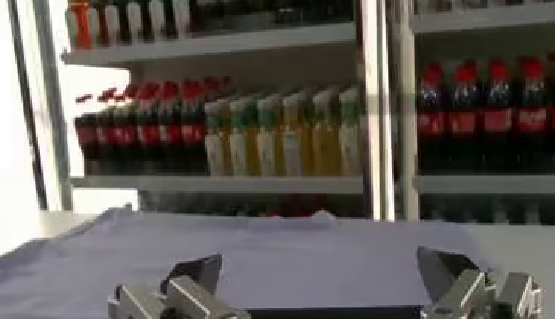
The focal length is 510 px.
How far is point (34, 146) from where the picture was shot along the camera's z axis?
1443 millimetres

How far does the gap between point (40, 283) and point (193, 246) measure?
134mm

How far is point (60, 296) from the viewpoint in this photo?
1.382 ft

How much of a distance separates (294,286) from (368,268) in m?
0.067

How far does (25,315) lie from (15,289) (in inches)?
2.18

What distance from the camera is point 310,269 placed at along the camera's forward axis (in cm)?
43.4

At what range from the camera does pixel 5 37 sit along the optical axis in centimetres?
232.3

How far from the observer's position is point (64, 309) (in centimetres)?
40.0

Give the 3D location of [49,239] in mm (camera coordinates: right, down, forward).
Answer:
(-238, 84, 543)

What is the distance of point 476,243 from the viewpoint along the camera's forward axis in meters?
0.453

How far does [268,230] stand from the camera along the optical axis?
20.20 inches

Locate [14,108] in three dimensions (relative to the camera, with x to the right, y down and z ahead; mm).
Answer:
(-1228, -239, 2428)

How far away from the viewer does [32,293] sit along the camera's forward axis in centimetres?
42.9

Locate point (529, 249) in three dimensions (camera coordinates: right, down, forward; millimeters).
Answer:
(226, 81, 436)

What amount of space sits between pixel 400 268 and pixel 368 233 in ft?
0.243

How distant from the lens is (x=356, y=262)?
440mm
